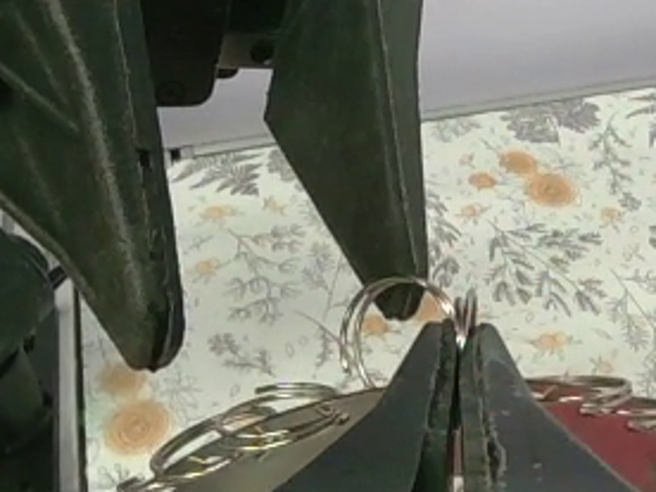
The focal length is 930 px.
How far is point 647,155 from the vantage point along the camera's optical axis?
747 millimetres

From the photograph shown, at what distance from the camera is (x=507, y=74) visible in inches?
34.14

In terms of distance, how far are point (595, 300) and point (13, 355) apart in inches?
14.60

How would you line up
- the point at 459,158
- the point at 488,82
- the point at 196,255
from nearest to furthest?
the point at 196,255
the point at 459,158
the point at 488,82

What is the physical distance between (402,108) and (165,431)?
0.45 meters

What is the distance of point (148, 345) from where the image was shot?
0.14 m

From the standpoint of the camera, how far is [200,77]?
208 mm

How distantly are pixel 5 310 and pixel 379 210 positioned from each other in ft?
1.24

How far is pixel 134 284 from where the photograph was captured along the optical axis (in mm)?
141

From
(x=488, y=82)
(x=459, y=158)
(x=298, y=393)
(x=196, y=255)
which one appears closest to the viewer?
(x=298, y=393)

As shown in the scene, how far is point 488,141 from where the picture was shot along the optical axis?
0.77m

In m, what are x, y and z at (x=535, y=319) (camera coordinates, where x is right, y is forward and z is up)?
(0.143, 0.627, -0.051)

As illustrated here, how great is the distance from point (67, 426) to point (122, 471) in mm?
49

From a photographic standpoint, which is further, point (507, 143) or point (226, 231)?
point (507, 143)

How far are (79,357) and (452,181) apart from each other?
0.30 meters

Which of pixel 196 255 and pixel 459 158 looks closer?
pixel 196 255

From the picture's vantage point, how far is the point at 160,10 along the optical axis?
0.19 m

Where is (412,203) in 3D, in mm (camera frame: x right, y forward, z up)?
(15, 163, 8)

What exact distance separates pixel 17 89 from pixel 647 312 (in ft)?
1.78

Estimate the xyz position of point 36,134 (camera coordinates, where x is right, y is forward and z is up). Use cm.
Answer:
(-4.9, 16.5, 1.9)

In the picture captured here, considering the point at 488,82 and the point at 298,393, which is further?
the point at 488,82

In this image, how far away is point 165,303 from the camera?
0.14 meters

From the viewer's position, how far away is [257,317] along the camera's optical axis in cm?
64.5
